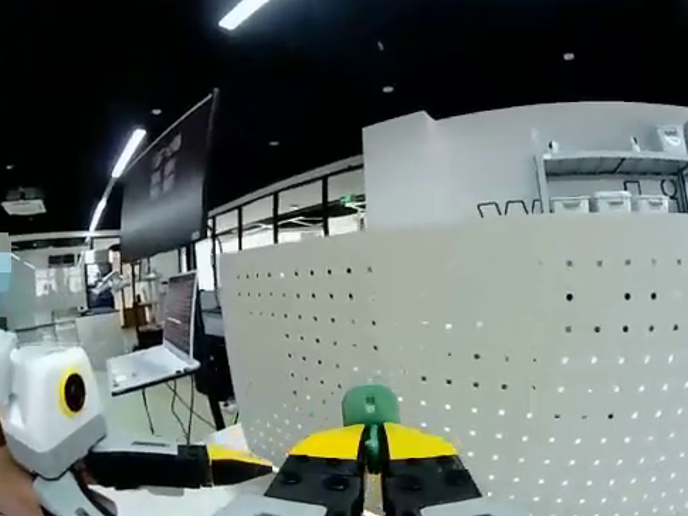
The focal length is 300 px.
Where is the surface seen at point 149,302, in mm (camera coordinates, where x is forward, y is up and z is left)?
(3814, -597, 2953)

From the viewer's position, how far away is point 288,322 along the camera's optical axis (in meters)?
0.363

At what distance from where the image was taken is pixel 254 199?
4.949 metres

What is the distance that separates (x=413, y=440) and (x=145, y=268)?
4.978m

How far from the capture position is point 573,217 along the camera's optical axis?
7.03 inches

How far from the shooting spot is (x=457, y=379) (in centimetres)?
23.6

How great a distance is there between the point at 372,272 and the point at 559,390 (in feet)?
0.670

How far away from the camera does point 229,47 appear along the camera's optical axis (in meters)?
1.861

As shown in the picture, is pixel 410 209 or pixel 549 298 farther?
pixel 410 209

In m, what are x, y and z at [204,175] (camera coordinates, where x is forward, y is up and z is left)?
(0.580, 0.182, 0.299)

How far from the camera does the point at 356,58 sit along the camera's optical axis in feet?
7.151

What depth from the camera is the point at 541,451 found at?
0.182 m

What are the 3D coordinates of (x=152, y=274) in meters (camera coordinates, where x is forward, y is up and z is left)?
(3.994, -0.184, 2.997)

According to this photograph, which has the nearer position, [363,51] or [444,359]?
[444,359]

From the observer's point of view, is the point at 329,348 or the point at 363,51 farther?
the point at 363,51

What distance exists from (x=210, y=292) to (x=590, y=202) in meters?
4.482

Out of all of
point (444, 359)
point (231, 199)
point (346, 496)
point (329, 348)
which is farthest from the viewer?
point (231, 199)

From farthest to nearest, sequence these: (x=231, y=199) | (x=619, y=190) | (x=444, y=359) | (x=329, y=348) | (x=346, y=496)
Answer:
(x=231, y=199) > (x=619, y=190) > (x=329, y=348) > (x=444, y=359) > (x=346, y=496)

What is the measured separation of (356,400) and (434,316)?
0.151 metres

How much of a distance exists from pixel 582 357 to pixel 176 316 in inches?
37.74

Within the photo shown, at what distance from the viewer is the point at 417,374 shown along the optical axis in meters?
0.259

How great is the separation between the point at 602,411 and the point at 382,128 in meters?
3.171

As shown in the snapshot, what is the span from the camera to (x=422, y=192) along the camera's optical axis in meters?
2.691
